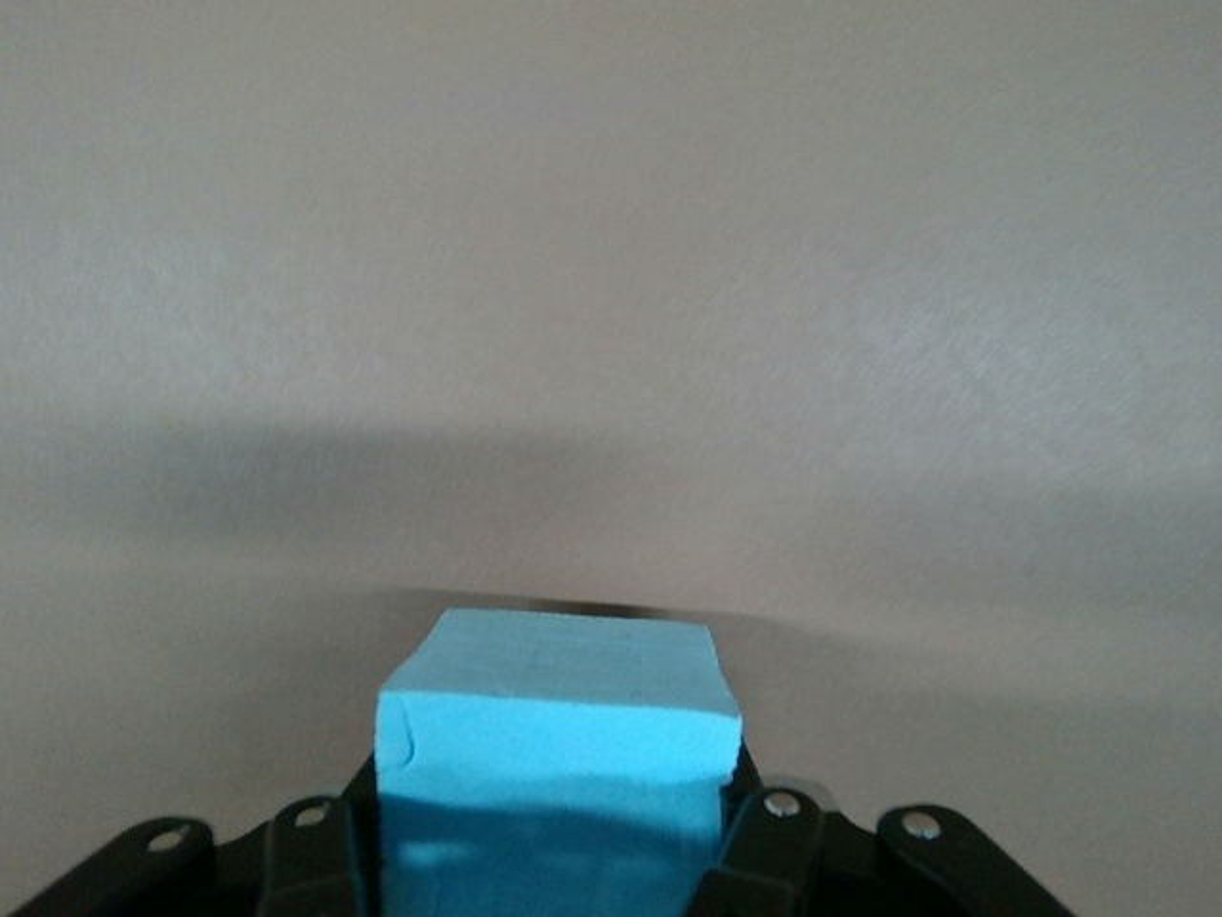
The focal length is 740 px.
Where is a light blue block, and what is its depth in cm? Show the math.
Pixel: (558, 749)
Opposite edges: (377, 763), (734, 763)
Apparent size = 734 - 377 = 357 px
Physical size: about 5.9 cm
Distance = focal length * physical size / apparent size = 740 * 5.9 / 357 = 12.2 cm
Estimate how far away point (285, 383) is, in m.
0.20
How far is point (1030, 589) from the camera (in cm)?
19.8
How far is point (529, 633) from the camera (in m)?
0.16
